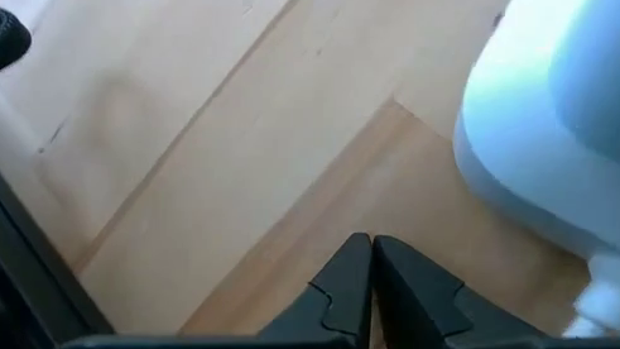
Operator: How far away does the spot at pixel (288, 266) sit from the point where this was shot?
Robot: Approximately 4.6 in.
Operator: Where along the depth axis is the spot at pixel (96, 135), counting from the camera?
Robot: I'd say 6.0 in.
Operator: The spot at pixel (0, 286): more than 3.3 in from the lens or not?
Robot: yes
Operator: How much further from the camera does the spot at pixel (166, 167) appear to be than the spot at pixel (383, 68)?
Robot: Depth difference is 0.9 in.
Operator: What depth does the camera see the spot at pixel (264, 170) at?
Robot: 4.9 in from the camera.
